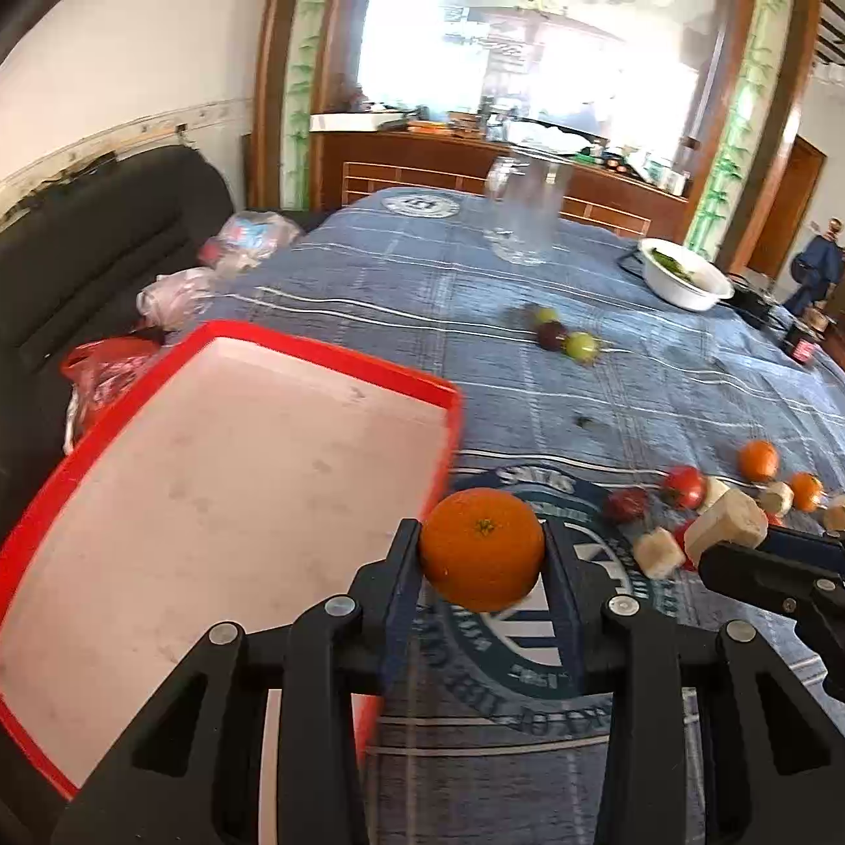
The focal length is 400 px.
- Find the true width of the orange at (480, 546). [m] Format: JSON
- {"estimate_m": 0.033}
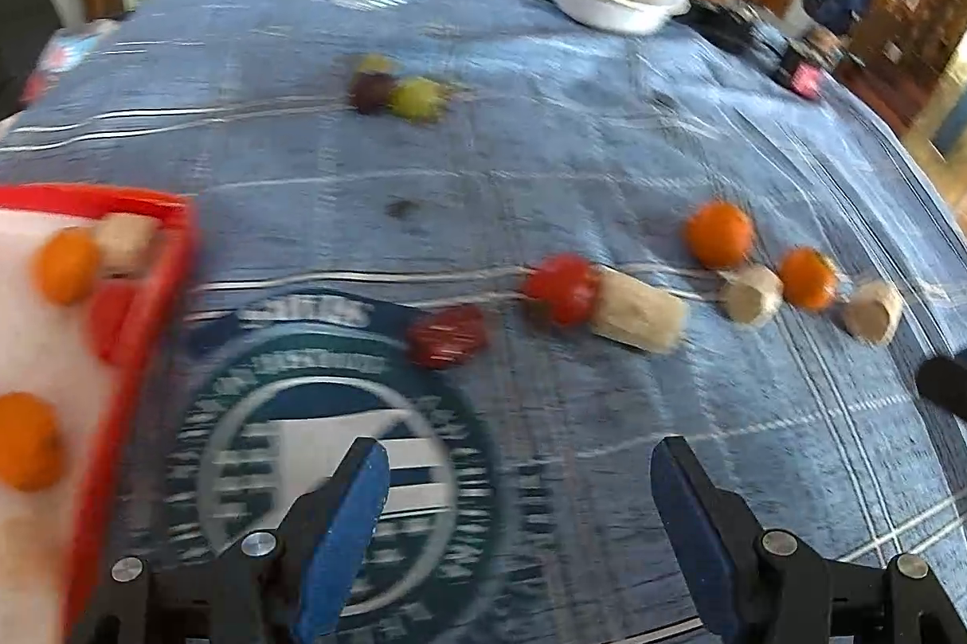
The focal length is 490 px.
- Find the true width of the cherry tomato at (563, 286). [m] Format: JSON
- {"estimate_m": 0.027}
